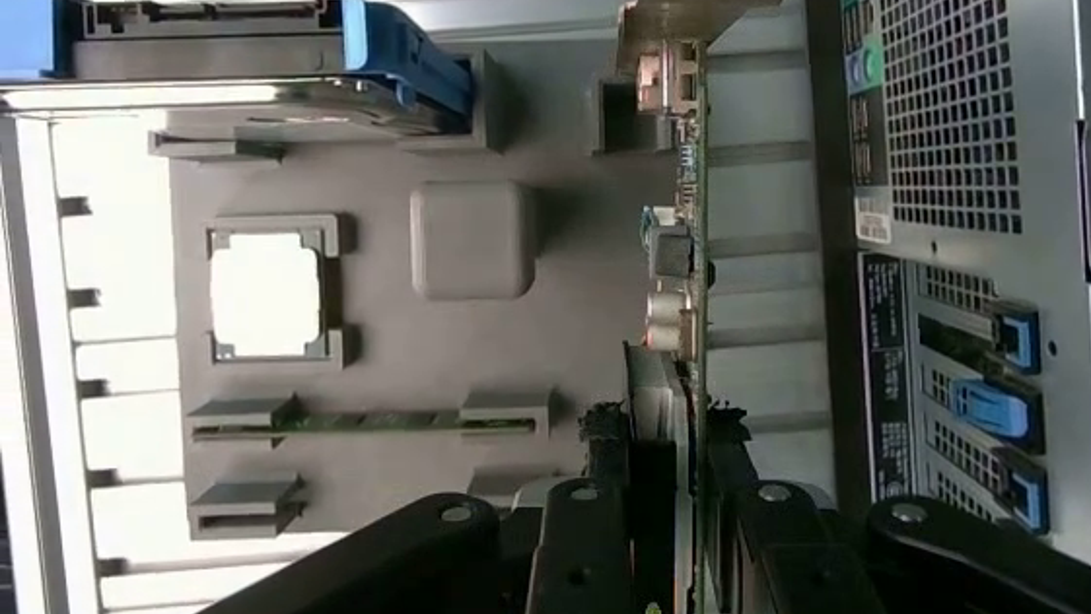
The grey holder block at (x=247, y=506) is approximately 2.4 centimetres in width.
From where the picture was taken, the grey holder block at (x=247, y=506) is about 30.3 centimetres away.
